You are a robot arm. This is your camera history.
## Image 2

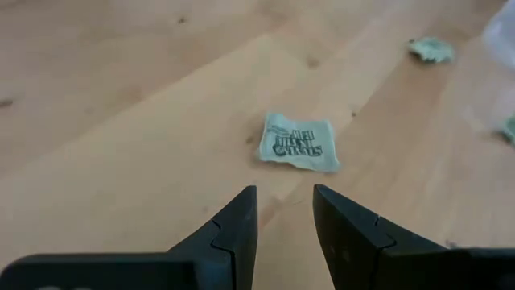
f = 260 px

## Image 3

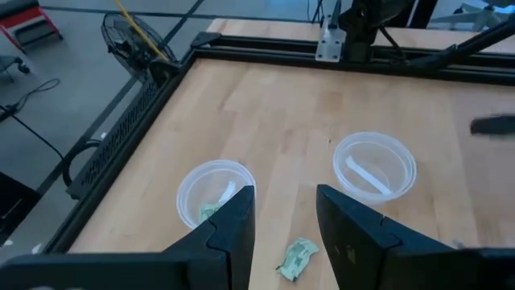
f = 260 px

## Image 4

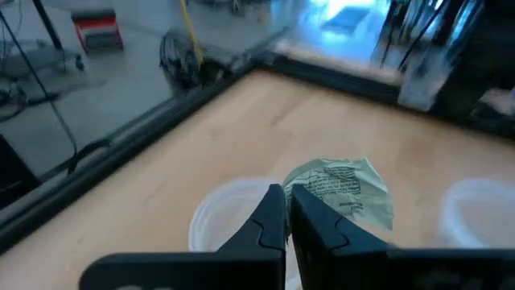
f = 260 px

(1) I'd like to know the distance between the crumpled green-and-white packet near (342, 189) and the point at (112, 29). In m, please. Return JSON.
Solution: {"estimate_m": 3.238}
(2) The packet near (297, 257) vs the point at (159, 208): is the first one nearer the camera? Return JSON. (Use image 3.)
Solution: {"estimate": true}
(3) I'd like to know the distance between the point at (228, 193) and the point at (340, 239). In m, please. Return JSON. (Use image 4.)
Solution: {"estimate_m": 0.188}
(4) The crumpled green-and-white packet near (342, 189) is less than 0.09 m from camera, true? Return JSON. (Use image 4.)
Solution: {"estimate": false}
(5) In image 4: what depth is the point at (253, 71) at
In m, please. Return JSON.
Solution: {"estimate_m": 0.547}
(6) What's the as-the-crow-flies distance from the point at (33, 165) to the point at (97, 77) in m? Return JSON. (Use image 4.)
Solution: {"estimate_m": 1.086}
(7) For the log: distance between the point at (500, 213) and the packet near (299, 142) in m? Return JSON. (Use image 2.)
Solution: {"estimate_m": 0.153}
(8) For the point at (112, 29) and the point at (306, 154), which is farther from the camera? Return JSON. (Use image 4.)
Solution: {"estimate": "point at (112, 29)"}
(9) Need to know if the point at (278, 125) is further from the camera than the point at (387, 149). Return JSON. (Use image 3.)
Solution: {"estimate": true}
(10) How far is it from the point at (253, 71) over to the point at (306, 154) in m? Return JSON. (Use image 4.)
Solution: {"estimate_m": 0.262}
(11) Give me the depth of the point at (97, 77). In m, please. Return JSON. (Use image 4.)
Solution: {"estimate_m": 2.279}
